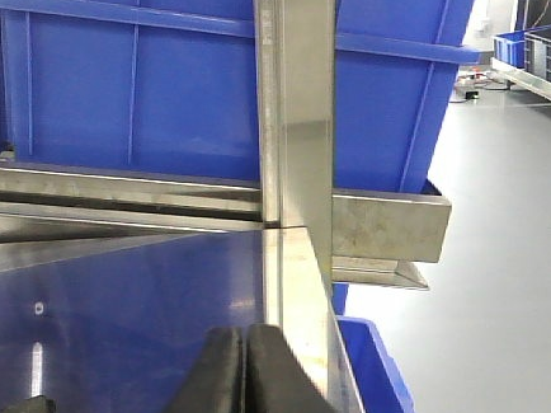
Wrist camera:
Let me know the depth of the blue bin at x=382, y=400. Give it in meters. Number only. 1.051
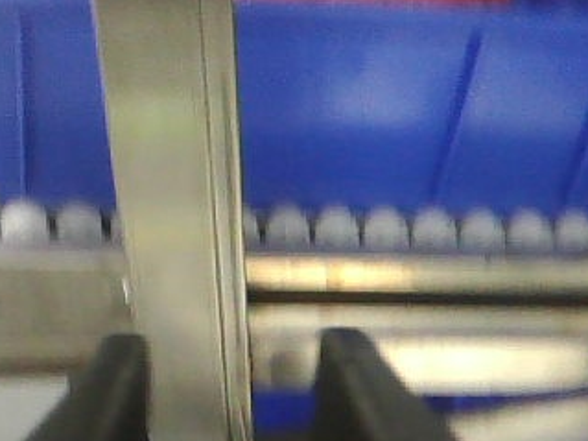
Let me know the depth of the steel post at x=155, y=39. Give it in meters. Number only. 0.419
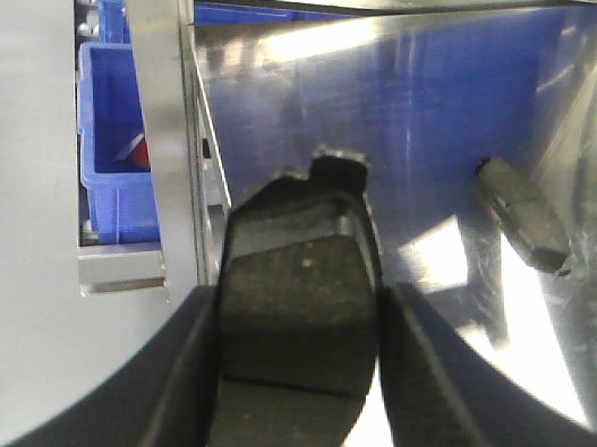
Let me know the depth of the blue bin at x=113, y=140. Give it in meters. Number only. 1.067
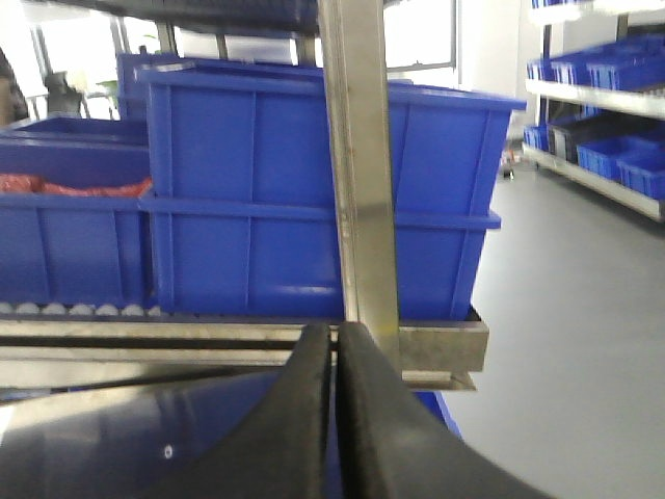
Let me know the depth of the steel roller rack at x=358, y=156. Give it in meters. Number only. 0.558
